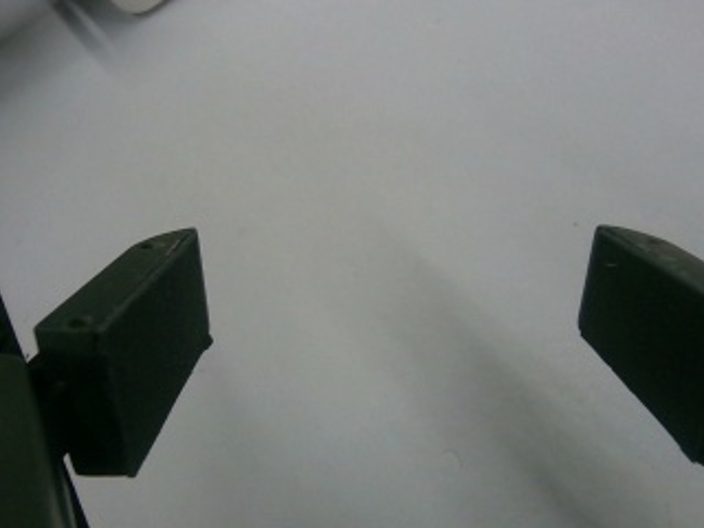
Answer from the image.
Question: Checking: how far is the spot at pixel <410, 84> from the spot at pixel <630, 436>, in centimetres? Reply in plain English.
Answer: 16.9 cm

Question: Along the viewing direction, how far away is the spot at pixel <410, 84>, in centimetres? Reply in plain English.
Answer: The depth is 22.3 cm.

Question: I'd like the distance from the camera to the spot at pixel <619, 403>. In centimetres, please. Reply in plain English.
Answer: It's roughly 13.2 cm from the lens.

